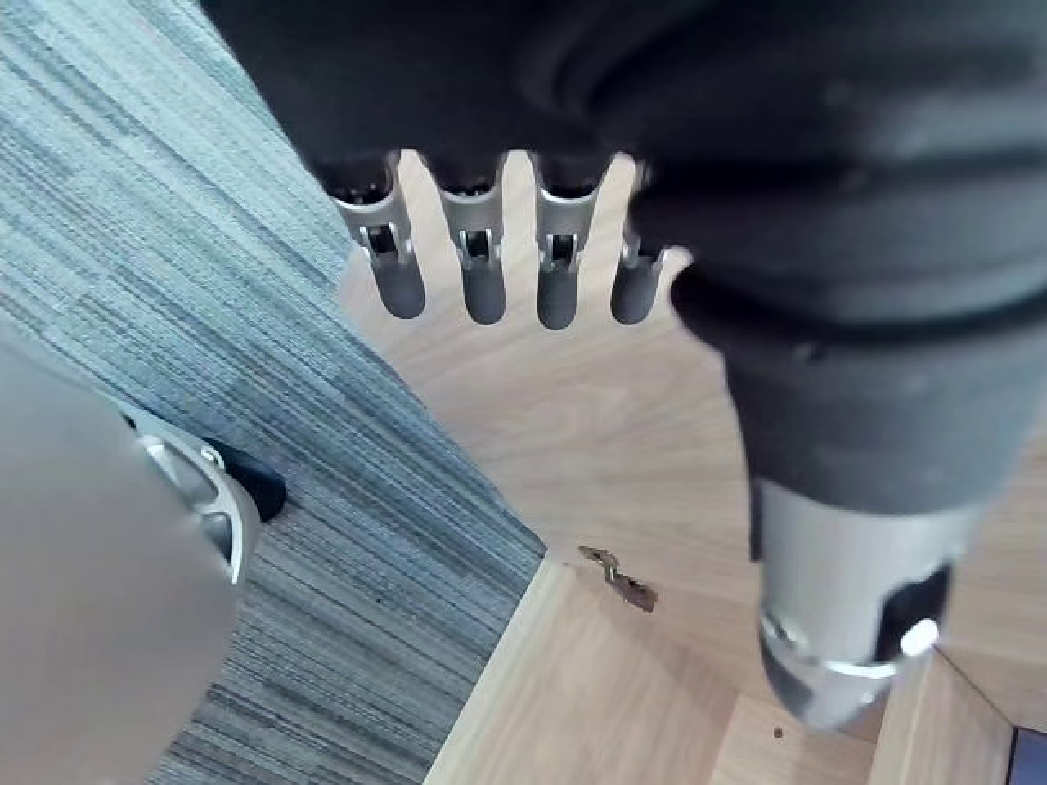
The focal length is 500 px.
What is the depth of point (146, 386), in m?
0.503
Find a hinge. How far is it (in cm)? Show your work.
Pixel: (617, 583)
Edges: (583, 546), (653, 607)
Size in pixels = sqrt((653 - 583)^2 + (607 - 546)^2) = 93 px
True size: about 10.4 cm
Distance from the camera = focal length * true size / size in pixels = 500 * 10.4 / 93 = 55.9 cm
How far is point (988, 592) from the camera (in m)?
0.247
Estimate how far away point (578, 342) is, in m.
0.324
